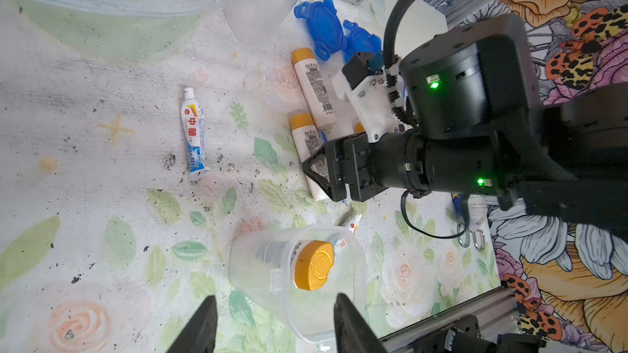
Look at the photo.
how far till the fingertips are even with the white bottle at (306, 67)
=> 13.1 inches
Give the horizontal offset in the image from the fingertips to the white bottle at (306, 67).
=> 1.7 inches to the right
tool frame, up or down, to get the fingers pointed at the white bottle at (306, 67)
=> up
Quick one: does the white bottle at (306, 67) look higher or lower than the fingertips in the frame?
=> higher
